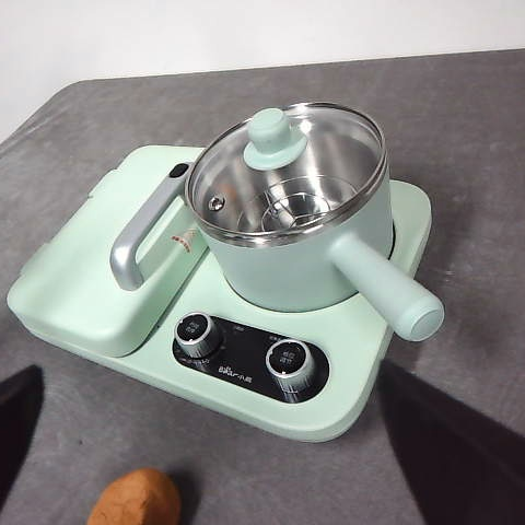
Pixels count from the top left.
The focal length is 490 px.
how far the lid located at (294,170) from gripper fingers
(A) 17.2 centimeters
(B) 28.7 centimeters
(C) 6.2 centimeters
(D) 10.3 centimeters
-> (B) 28.7 centimeters
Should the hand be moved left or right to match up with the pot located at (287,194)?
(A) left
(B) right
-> (B) right
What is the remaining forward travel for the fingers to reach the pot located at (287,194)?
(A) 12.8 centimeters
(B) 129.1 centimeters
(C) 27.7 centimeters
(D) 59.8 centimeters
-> (C) 27.7 centimeters
